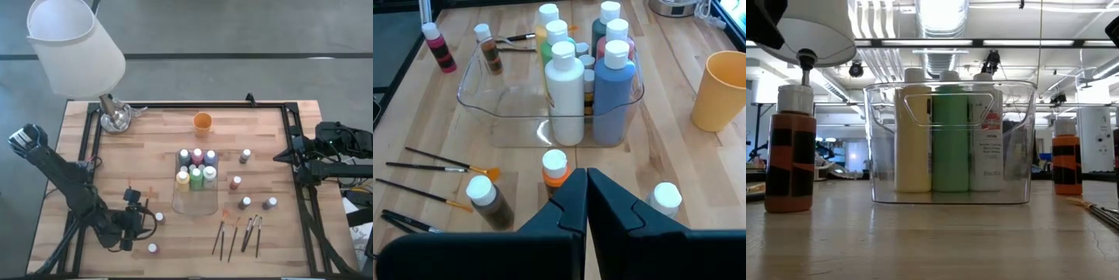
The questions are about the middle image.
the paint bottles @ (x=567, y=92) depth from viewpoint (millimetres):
311
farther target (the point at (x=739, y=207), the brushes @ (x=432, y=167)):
brushes @ (x=432, y=167)
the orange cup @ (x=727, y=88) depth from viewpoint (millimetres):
320
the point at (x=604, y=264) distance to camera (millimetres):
79
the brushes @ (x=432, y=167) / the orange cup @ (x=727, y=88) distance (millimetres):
445
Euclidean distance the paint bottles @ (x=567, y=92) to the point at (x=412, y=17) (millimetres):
2769
